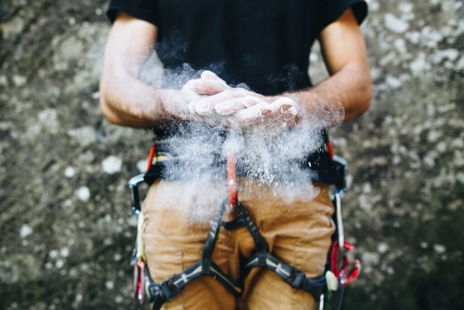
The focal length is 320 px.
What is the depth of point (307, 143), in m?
0.547
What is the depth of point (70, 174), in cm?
87.0
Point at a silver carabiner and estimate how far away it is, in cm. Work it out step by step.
Location: (135, 192)
Opposite edges: (134, 214), (136, 175)
Size in pixels = sqrt((136 - 134)**2 + (214 - 175)**2) = 39 px
Physical size ~ 7.0 cm
Distance = focal length * physical size / size in pixels = 320 * 7.0 / 39 = 57.4 cm
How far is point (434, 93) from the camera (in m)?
0.830
